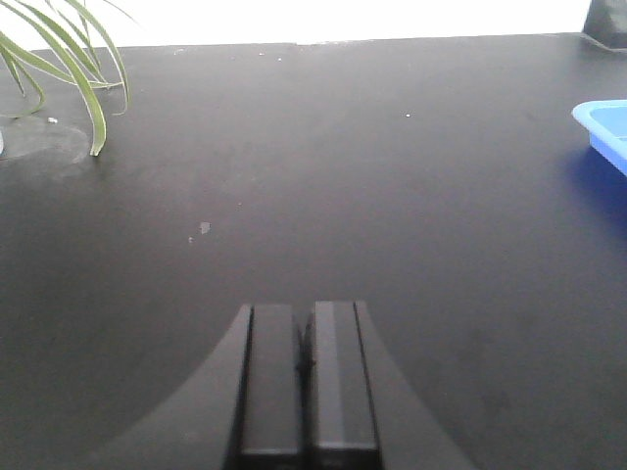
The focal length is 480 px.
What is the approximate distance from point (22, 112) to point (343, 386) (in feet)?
2.00

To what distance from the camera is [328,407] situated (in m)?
0.08

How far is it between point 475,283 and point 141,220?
0.835ft

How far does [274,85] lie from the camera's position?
62.2 cm

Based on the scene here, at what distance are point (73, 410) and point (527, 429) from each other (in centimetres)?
22.2

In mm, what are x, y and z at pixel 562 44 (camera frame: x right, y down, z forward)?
(384, -251, 719)

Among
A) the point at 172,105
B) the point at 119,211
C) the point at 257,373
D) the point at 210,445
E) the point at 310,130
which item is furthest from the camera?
the point at 172,105

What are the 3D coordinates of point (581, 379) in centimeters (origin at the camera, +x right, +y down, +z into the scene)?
(14.6, 8.7, 25.5)

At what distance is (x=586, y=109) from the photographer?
0.46 meters

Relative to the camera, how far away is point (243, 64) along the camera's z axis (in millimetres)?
687

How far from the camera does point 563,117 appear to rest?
20.37 inches

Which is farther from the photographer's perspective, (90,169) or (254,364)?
(90,169)

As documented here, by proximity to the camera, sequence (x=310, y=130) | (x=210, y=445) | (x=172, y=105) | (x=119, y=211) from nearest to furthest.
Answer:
(x=210, y=445) < (x=119, y=211) < (x=310, y=130) < (x=172, y=105)

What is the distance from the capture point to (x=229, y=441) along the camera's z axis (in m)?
0.07

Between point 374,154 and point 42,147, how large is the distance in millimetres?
336

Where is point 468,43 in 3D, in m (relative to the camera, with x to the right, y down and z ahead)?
(0.250, -0.256, 0.730)

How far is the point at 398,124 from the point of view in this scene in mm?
518

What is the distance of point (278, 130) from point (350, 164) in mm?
104

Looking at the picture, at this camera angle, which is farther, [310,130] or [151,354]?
[310,130]

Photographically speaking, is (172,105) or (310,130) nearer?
(310,130)

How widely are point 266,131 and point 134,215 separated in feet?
0.59

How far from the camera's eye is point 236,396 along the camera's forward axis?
0.08m

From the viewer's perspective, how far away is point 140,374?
0.26 metres
